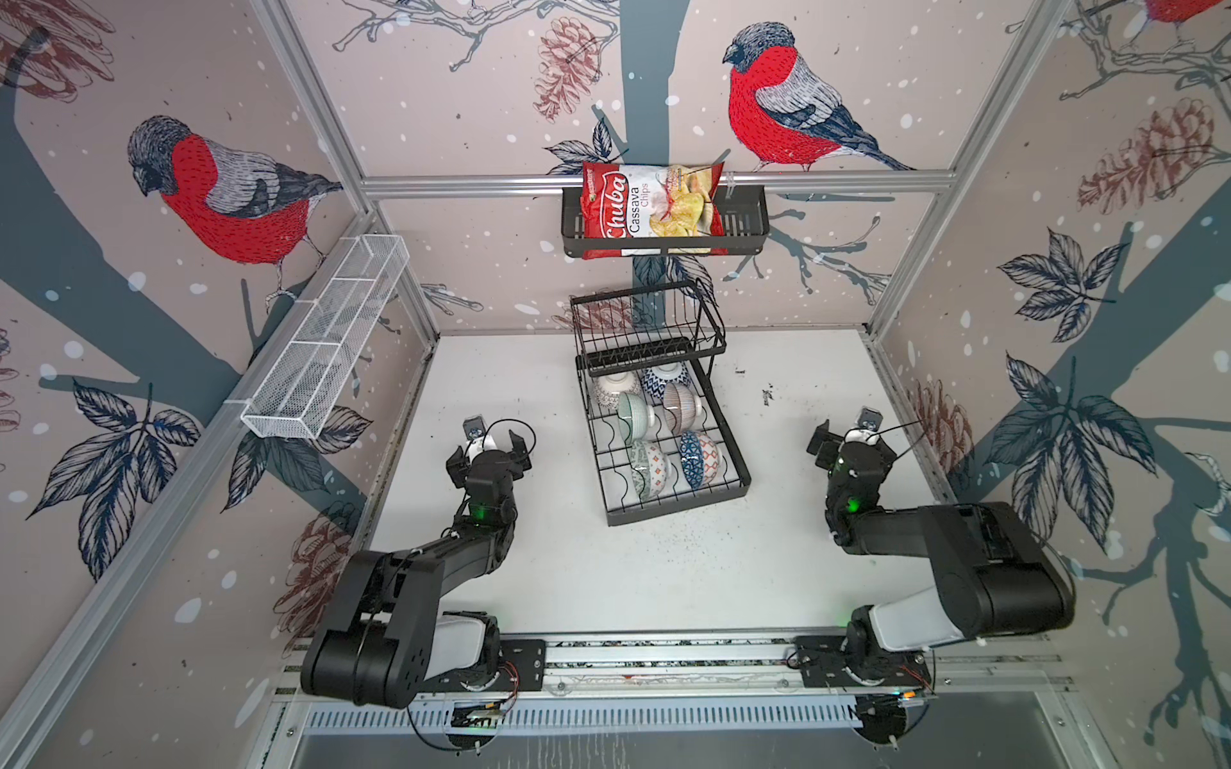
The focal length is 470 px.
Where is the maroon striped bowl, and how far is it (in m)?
(681, 408), 0.951 m
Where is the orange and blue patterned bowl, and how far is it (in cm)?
(656, 378), 104.7 cm
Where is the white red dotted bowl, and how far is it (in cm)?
(610, 388), 103.5 cm
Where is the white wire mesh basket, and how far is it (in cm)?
(290, 397), 70.9 cm
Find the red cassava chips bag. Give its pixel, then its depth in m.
(620, 200), 0.888 m
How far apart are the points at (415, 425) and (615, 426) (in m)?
0.46
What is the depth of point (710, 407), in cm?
104.5
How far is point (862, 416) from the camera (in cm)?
79.5
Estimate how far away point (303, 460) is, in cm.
80.9
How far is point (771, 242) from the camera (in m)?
1.08
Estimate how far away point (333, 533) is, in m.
0.88
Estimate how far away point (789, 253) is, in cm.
111.7
